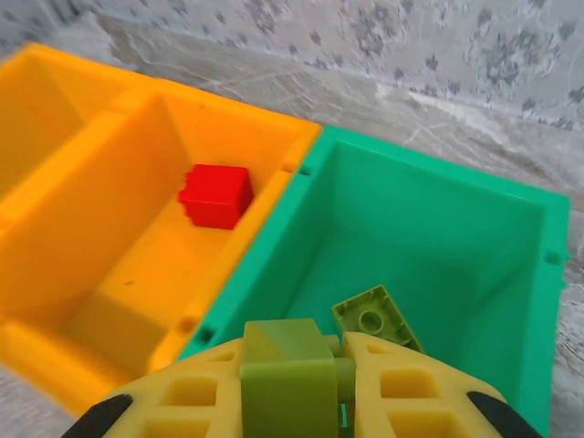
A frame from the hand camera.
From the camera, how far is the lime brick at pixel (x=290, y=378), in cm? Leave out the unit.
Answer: 6.7
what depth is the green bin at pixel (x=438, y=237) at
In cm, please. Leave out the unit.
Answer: 19.6
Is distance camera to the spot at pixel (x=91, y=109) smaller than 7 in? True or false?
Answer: false
